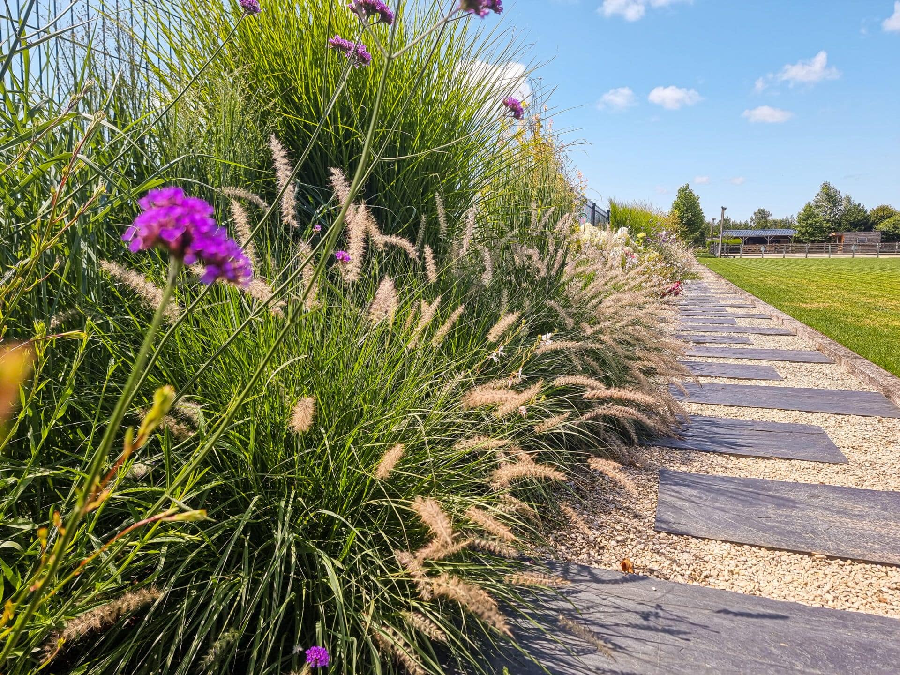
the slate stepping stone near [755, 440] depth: 270.8 cm
